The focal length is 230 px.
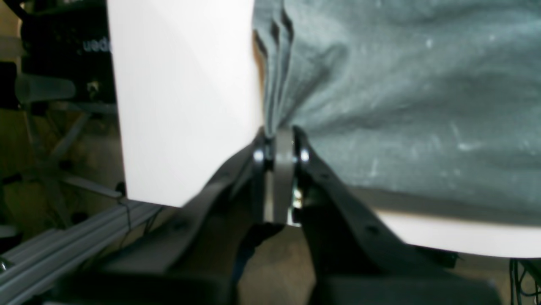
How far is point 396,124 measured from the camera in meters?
0.14

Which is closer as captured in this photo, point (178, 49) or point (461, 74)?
point (461, 74)

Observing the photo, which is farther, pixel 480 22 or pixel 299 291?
pixel 299 291

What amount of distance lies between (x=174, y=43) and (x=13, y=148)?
1623 millimetres

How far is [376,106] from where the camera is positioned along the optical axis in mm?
142

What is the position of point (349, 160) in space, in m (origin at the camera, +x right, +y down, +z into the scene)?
(0.048, 0.004, 0.148)

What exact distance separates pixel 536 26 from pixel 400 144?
9.0 cm

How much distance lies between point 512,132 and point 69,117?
1456 millimetres

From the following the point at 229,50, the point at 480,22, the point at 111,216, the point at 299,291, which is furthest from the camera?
the point at 299,291

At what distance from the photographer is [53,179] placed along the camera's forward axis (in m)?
1.09

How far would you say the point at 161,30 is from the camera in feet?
0.59

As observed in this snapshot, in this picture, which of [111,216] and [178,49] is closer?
[178,49]

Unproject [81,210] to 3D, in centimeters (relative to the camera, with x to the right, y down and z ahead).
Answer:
(-98.2, 28.3, 115.1)

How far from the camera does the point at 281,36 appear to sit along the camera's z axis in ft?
0.45

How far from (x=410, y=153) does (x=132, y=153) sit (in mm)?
226

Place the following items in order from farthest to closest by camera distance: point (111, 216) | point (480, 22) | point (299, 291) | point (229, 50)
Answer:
point (299, 291)
point (111, 216)
point (229, 50)
point (480, 22)

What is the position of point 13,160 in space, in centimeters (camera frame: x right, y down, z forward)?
(-137.7, 3.1, 117.9)

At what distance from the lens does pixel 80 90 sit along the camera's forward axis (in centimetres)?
66.5

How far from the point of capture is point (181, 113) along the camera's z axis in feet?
0.63

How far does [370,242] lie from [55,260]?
51.9cm

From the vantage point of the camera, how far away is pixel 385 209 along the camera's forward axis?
15.7 centimetres

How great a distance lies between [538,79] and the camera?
0.12 m

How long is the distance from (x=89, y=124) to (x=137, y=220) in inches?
32.29
